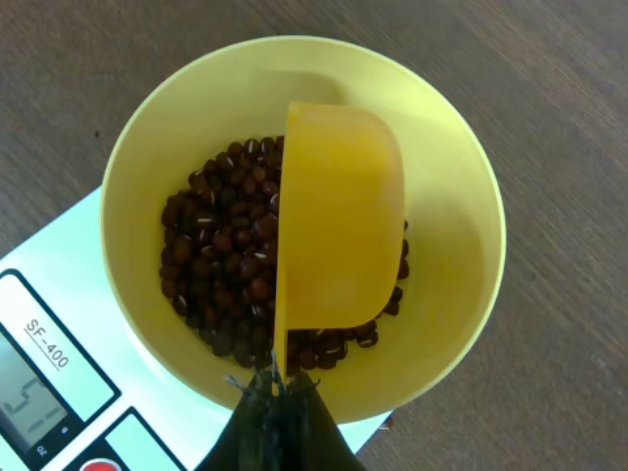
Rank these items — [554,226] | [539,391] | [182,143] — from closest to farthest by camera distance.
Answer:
[182,143]
[539,391]
[554,226]

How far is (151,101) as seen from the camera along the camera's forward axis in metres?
0.125

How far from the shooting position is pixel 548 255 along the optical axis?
23.6 centimetres

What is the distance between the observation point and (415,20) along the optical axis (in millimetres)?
265

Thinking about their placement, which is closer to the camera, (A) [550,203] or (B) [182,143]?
(B) [182,143]

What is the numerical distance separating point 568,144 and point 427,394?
171 mm

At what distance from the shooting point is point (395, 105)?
150mm

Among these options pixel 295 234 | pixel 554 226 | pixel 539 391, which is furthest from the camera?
pixel 554 226

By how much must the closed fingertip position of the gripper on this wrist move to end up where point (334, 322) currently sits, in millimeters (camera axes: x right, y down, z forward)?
(11, -12, 17)

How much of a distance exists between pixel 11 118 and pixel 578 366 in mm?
310

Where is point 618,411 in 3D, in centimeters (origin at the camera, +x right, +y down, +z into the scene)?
(15.0, 8.7, 21.9)

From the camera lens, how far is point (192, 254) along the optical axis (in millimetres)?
147

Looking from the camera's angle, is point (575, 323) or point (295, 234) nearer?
point (295, 234)

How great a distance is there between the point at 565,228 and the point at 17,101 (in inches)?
11.71

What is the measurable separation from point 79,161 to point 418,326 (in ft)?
0.568

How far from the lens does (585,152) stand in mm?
261

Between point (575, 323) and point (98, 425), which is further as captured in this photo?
point (575, 323)

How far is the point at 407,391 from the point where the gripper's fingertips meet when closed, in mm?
39

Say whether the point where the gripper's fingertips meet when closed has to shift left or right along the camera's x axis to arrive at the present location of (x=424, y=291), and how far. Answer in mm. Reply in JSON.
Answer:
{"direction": "right", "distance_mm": 46}

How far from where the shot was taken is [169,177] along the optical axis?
0.144 meters

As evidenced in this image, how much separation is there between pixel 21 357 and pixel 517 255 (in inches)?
9.30

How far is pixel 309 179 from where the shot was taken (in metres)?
0.111

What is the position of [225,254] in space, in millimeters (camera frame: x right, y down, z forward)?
(-31, 7, 148)

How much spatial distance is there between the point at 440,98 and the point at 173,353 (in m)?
0.114

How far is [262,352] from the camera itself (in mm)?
146

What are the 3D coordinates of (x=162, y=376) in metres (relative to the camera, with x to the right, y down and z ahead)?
(-0.058, 0.054, 0.159)

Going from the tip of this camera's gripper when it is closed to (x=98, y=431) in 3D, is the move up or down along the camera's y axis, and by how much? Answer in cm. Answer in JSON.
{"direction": "down", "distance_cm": 3.9}
